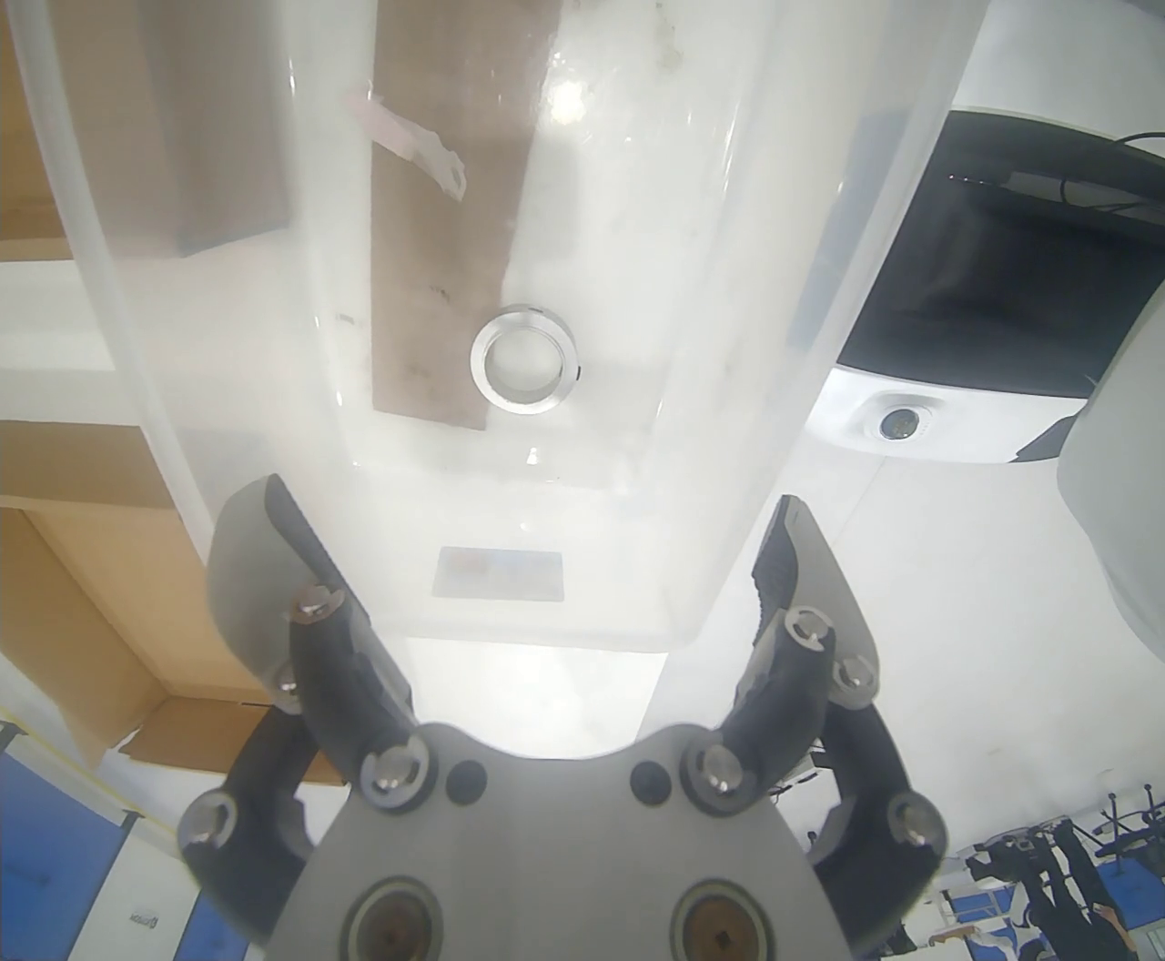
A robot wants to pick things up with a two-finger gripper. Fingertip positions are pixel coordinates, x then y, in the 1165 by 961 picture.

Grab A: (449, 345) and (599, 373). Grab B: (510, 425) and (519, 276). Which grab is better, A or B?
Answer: A

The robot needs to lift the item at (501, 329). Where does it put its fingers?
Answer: [[451, 342], [597, 377]]

